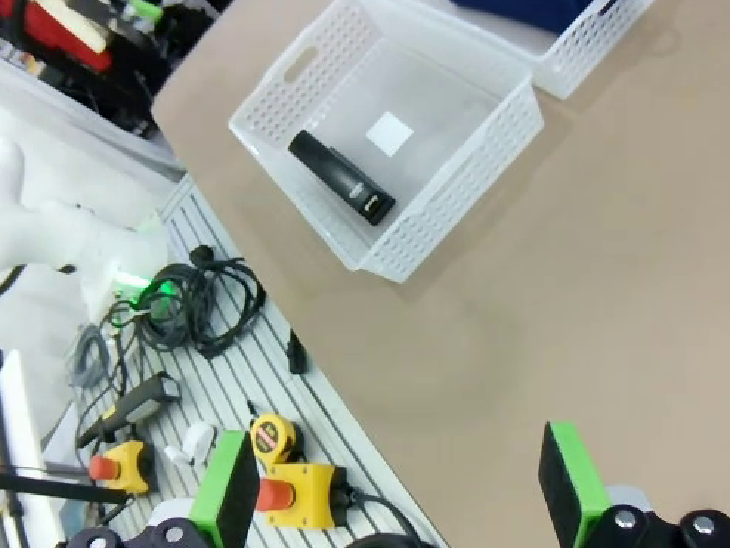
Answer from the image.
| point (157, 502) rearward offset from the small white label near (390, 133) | 21.5 cm. |
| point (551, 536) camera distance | 33.6 cm. |
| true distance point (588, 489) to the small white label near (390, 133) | 48.5 cm. |
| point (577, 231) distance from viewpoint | 40.1 cm. |
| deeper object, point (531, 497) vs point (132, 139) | Point (132, 139). |
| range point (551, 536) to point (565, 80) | 36.6 cm. |
